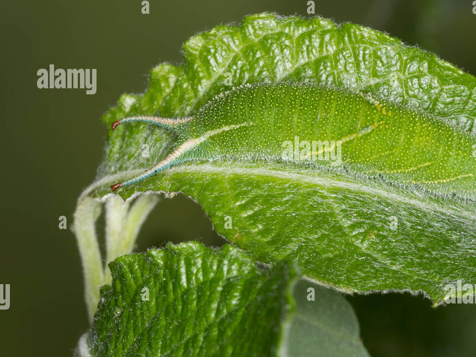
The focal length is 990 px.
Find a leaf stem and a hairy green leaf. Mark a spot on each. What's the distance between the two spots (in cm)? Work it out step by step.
Leaf stem: at (89, 250), depth ~ 8.4 cm
Hairy green leaf: at (351, 200), depth ~ 7.6 cm
Offset in the image plane ~ 2.2 cm
Depth offset = 8.4 - 7.6 = 0.8 cm
Straight-line distance = sqrt(offset in the image plane**2 + depth offset**2) = sqrt(2.2**2 + 0.8**2) = 2.3 cm
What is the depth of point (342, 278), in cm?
7.1
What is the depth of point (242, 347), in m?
0.067
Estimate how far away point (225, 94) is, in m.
0.080
